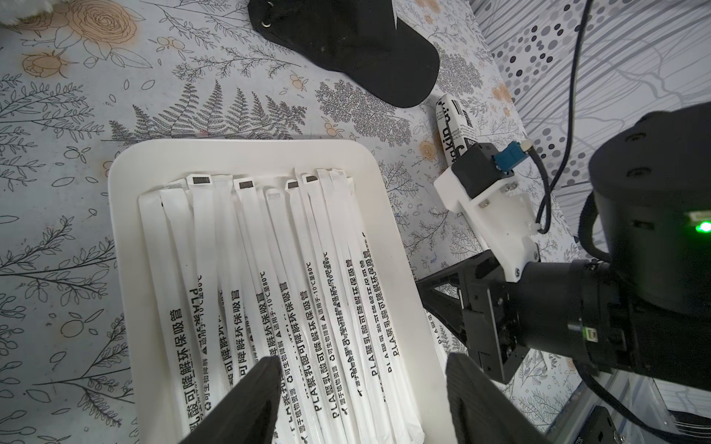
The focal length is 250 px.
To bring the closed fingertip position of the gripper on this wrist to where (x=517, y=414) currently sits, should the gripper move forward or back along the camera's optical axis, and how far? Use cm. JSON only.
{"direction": "back", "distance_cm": 2.9}

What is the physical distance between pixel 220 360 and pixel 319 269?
0.292ft

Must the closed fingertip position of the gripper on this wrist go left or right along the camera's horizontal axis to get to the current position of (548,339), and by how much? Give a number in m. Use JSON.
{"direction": "right", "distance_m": 0.117}

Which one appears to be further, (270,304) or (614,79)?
(614,79)

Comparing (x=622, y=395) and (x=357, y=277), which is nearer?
(x=357, y=277)

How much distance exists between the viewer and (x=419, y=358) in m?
0.219

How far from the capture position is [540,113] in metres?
0.532

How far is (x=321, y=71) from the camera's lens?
11.39 inches

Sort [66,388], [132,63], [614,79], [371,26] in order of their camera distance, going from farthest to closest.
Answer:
1. [614,79]
2. [371,26]
3. [132,63]
4. [66,388]

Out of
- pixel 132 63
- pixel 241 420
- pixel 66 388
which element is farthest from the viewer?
pixel 132 63

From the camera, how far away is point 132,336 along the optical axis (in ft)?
0.429

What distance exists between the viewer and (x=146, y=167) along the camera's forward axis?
15.9 centimetres

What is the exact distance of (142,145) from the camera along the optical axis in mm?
149

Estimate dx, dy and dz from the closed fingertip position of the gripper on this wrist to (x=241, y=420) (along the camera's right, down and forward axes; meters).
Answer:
(-0.033, 0.001, -0.025)

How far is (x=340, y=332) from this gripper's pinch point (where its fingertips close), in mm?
115

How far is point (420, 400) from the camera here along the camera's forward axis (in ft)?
0.710

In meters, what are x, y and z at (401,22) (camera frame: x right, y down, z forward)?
(0.060, -0.268, 0.355)

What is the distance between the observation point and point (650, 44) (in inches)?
15.79

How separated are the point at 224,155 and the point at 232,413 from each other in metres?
0.160

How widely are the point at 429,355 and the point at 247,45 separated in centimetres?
32.5

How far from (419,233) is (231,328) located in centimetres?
20.5

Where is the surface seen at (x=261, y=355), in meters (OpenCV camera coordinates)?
(-0.068, 0.085, 0.173)

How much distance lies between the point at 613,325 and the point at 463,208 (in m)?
0.102

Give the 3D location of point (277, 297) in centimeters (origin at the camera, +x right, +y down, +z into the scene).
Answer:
(-6.2, 5.2, 19.0)

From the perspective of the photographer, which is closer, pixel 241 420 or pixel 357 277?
pixel 241 420

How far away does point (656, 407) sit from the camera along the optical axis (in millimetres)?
436

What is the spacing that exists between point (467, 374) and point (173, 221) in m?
0.193
